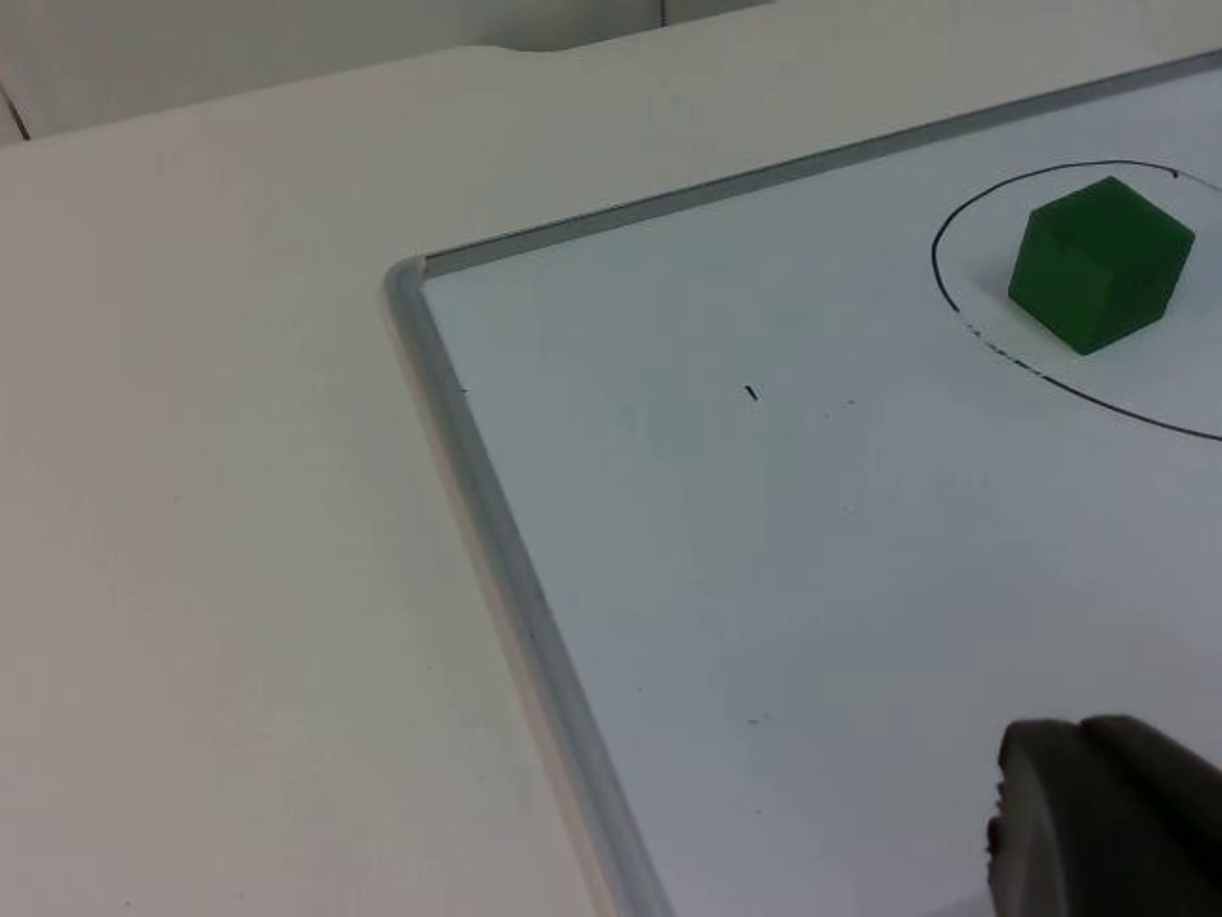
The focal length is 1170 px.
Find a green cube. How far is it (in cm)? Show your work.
Pixel: (1104, 256)
Edges: (1029, 218), (1164, 312)
Apparent span = √((1164 − 1029)² + (312 − 218)²) = 165 px
Actual span ≈ 7.7 cm
Depth = focal length × actual span ÷ apparent span = 1170 × 7.7 ÷ 165 = 54.6 cm
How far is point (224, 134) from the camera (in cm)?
67.7
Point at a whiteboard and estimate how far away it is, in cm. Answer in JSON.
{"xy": [825, 524], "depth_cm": 47.6}
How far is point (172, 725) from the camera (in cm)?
42.8
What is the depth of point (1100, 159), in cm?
62.8
